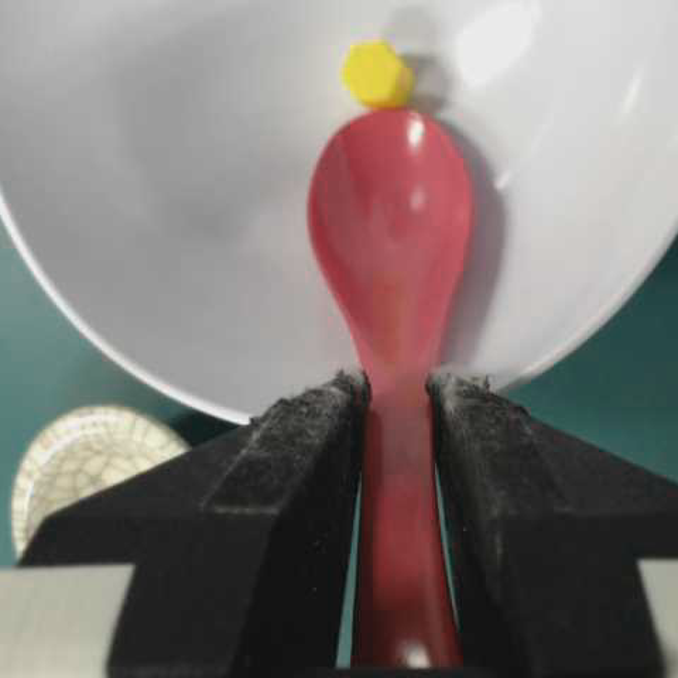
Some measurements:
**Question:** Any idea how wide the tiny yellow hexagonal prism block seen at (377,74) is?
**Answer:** 1.6 centimetres.

